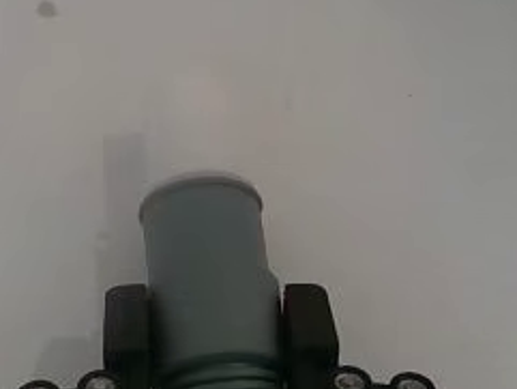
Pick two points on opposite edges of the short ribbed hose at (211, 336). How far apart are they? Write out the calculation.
Actual span ~ 2.1 cm
Opposite edges: (156, 343), (279, 328)
Span in the image = sqrt((279 - 156)**2 + (343 - 328)**2) = 124 px
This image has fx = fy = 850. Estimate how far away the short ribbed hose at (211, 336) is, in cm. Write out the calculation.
Distance = focal length * actual span / span in the image = 850 * 2.1 / 124 = 14.4 cm
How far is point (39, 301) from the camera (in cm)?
19.1
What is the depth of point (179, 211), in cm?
15.3
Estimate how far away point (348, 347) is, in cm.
18.1
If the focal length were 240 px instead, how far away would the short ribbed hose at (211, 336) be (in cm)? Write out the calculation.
Distance = focal length * actual span / span in the image = 240 * 2.1 / 124 = 4.1 cm
